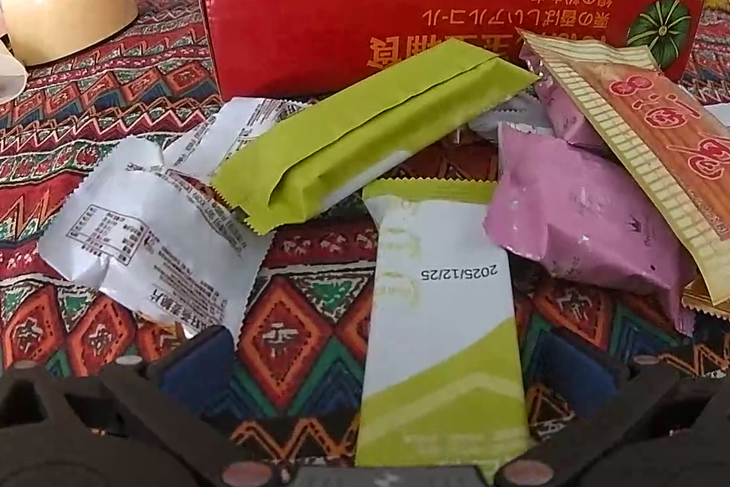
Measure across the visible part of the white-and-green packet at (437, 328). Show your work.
Physical span ≈ 4.2 cm
Opposite edges: (369, 326), (516, 331)
Apparent span = √((516 − 369)² + (331 − 326)²) = 147 px
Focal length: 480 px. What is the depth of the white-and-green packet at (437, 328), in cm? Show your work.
Depth = focal length × physical span ÷ apparent span = 480 × 4.2 ÷ 147 = 13.7 cm
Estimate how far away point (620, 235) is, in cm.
15.8
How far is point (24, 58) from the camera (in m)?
0.336
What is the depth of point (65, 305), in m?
0.160
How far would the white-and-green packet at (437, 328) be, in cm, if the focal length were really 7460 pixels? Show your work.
Depth = focal length × physical span ÷ apparent span = 7460 × 4.2 ÷ 147 = 213.1 cm
